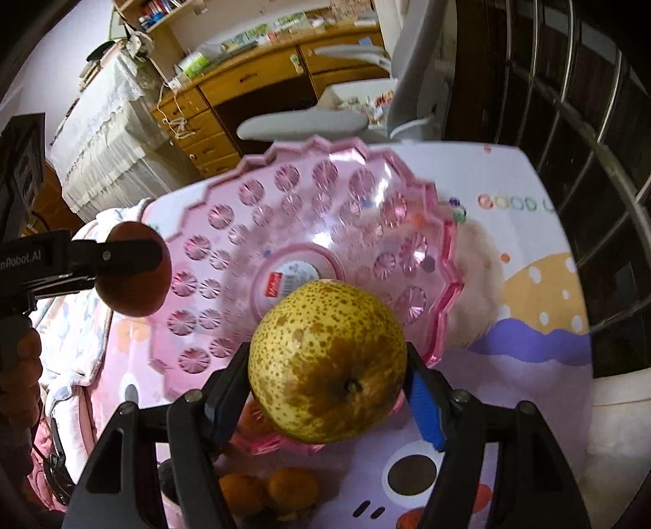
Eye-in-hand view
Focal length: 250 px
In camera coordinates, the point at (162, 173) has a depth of 1127 mm.
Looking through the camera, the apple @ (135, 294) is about 123 mm away.
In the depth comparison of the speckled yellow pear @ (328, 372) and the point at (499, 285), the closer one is the speckled yellow pear @ (328, 372).
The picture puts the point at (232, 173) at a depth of 245 mm.
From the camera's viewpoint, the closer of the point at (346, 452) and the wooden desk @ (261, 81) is the point at (346, 452).
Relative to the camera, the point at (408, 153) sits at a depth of 280 mm.
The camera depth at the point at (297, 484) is 140 mm.
